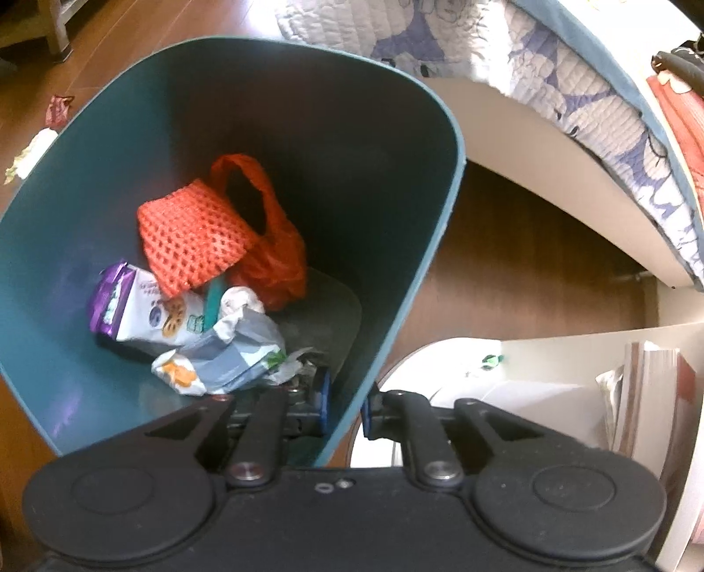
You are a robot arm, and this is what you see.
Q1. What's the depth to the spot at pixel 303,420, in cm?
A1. 9.5 centimeters

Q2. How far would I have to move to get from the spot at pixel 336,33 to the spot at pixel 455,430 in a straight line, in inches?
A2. 10.8 inches

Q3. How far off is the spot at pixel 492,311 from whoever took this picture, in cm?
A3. 59.0 centimeters

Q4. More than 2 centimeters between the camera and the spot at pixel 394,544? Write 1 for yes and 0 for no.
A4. 1

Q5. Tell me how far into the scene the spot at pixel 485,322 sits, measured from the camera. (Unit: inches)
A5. 22.8 inches

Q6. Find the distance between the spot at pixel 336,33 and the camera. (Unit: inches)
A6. 7.6 inches

